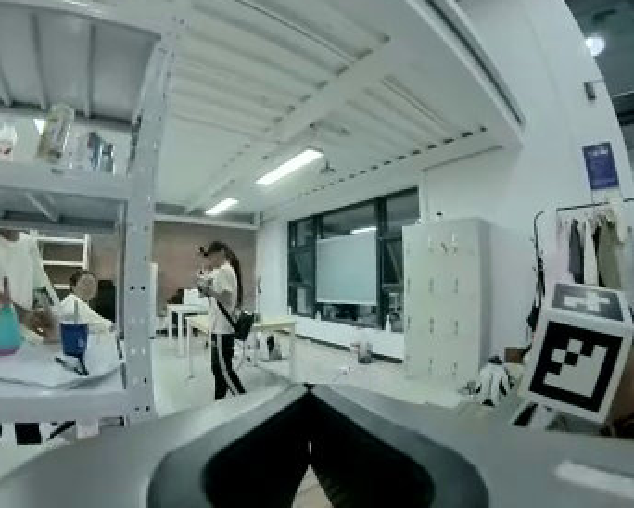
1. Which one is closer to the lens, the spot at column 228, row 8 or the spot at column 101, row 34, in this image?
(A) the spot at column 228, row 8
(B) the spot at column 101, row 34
B
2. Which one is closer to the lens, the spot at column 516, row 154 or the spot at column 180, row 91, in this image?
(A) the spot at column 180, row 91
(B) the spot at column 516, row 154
A
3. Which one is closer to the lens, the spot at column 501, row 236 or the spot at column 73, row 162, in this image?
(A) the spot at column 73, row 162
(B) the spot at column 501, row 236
A
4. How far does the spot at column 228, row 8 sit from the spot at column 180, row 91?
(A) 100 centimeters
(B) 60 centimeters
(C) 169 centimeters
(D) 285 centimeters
A
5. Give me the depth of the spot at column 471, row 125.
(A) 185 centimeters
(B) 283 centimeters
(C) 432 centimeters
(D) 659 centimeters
B
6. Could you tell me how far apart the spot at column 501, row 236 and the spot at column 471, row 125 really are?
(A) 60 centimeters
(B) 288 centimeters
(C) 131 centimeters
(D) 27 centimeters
C
